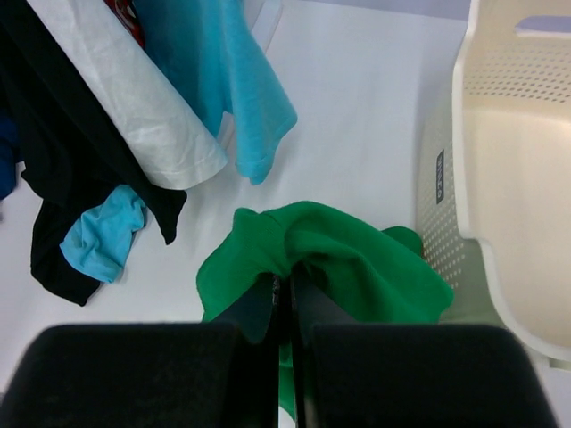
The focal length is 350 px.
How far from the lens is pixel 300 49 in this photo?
57.8 centimetres

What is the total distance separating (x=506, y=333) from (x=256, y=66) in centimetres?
28.5

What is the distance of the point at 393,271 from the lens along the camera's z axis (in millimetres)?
165

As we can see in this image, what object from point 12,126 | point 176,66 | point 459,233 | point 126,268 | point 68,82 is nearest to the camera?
point 68,82

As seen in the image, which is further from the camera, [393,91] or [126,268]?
[393,91]

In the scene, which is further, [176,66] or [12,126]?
[12,126]

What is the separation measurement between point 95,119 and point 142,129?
0.04m

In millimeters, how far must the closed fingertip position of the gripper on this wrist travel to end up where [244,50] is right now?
187

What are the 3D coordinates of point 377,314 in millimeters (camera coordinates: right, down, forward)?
(37, 40, 145)

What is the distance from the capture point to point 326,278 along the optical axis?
14.9 centimetres

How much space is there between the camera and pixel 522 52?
417 mm

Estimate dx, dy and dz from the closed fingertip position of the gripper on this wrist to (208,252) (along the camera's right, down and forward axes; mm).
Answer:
(-104, 26, 309)

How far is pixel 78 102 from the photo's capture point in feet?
0.85

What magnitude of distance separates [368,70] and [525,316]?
41.3cm

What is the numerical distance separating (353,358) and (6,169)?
24.68 inches

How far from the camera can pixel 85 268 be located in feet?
1.43

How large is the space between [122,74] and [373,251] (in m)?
0.21

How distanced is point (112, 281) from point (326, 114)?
375 millimetres

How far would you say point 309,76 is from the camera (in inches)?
21.94

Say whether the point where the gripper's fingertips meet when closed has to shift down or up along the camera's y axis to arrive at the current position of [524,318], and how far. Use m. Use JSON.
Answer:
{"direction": "down", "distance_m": 0.102}

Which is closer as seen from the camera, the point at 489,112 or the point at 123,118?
the point at 123,118

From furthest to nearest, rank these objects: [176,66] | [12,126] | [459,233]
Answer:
[12,126]
[176,66]
[459,233]

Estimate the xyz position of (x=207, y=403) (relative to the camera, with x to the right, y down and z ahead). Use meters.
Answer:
(-0.008, 0.019, 0.035)

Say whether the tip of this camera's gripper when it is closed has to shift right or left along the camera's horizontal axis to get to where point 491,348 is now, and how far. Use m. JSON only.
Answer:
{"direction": "right", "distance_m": 0.021}

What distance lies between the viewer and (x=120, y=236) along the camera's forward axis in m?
0.46

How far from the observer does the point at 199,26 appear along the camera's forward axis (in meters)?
0.29

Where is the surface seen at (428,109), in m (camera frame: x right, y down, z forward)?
(0.212, -0.165, 0.526)
